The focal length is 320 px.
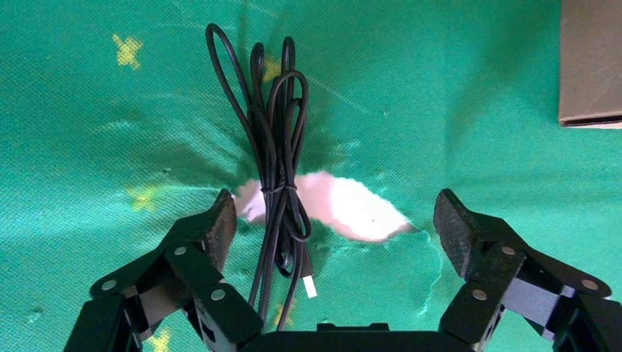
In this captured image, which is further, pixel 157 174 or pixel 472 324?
pixel 157 174

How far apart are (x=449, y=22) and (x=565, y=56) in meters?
0.075

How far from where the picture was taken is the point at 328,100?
161 mm

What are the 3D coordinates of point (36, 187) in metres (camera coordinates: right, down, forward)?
(-0.123, 0.004, 0.141)

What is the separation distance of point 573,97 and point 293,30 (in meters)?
0.161

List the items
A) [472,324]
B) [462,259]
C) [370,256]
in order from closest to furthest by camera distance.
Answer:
[472,324] → [462,259] → [370,256]

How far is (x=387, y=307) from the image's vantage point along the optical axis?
0.174 metres

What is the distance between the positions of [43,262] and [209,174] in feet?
0.274

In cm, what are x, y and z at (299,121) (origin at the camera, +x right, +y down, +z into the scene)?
(-0.6, -2.8, 15.2)

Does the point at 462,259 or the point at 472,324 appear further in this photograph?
the point at 462,259

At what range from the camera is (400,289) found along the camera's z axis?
6.88 inches

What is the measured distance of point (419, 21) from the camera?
6.57 inches

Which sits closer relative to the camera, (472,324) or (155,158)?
(472,324)

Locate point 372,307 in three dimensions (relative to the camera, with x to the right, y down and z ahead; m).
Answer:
(0.032, 0.069, 0.172)

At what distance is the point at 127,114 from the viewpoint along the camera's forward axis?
0.145 meters

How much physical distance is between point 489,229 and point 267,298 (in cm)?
10.3

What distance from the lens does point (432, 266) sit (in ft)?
0.583

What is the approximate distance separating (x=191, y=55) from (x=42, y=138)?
75 millimetres

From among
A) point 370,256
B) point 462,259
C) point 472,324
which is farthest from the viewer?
point 370,256

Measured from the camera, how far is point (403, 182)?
0.171 metres

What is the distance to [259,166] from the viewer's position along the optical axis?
151 millimetres

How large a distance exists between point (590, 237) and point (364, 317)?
6.05 inches

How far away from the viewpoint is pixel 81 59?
0.141 meters
